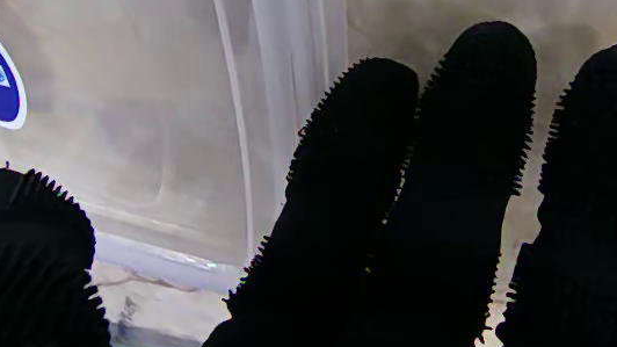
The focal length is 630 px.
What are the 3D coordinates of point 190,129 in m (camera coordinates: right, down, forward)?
(-0.030, -0.012, 0.164)

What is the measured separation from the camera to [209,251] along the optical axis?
7.82 inches

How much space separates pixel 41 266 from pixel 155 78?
0.243 feet

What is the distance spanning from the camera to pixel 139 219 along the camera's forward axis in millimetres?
201

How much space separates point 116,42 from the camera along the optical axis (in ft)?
0.502

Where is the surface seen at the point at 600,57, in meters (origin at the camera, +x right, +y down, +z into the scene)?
(0.052, -0.020, 0.108)

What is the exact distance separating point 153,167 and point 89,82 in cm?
2.9

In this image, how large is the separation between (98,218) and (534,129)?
140mm

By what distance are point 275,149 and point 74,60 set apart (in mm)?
56

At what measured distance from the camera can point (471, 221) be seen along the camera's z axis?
4.10 inches

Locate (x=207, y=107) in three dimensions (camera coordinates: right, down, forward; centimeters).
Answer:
(-2.5, -1.7, 15.7)

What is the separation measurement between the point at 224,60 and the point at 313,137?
37mm

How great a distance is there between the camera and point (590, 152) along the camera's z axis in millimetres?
103

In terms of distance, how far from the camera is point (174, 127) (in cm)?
16.6

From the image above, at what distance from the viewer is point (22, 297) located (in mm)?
87

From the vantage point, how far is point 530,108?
112 mm

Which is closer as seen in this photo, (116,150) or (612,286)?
(612,286)

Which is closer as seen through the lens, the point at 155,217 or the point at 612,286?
the point at 612,286

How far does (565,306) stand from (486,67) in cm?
4.2

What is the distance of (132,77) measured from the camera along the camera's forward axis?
0.522ft
